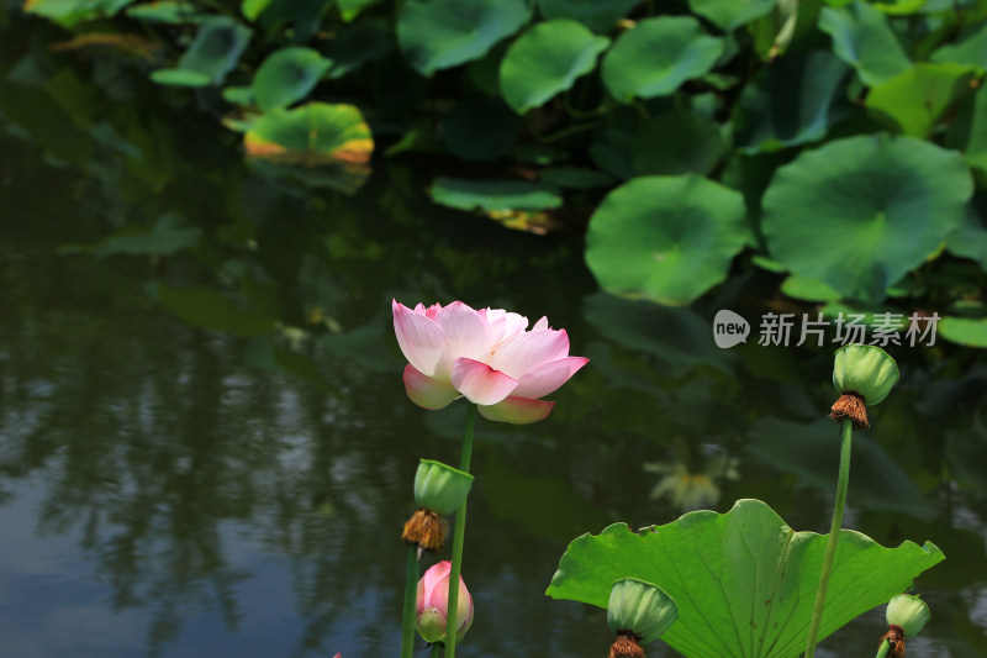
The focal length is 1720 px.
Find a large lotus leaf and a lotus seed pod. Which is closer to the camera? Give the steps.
Large lotus leaf: pixel (739, 578), depth ≈ 158.6 cm
Lotus seed pod: pixel (640, 609), depth ≈ 134.1 cm
Compare the depths: 134.1 < 158.6
Closer to the camera: lotus seed pod
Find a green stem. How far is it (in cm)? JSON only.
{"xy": [833, 532], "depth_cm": 146.2}
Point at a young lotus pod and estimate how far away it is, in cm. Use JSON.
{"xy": [434, 503], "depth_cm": 131.8}
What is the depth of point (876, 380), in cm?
141.0
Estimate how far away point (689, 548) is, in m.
1.59
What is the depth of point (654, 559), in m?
1.60
